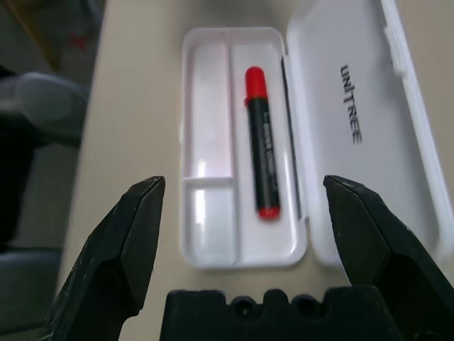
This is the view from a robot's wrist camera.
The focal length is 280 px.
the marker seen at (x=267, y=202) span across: 1.6 cm
